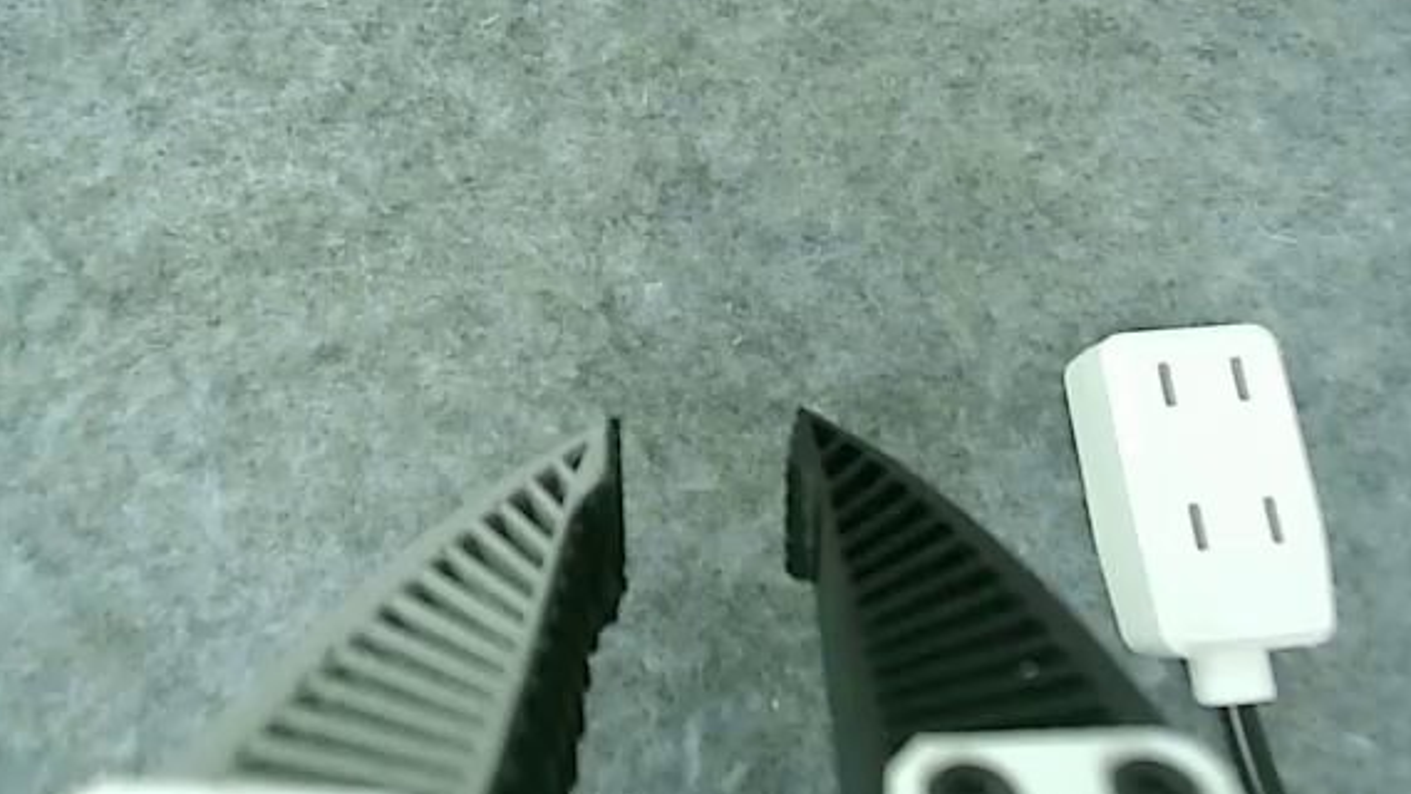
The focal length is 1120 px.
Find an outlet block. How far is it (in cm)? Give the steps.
Location: (1201, 495)
Edge pixels: (1168, 328), (1243, 705)
Apparent size = √((1243 − 1168)² + (705 − 328)²) = 384 px
Physical size ≈ 5.7 cm
Distance = focal length × physical size ÷ apparent size = 1120 × 5.7 ÷ 384 = 16.6 cm
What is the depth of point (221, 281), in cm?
19.6
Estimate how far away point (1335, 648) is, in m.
0.180
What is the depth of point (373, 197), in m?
0.205
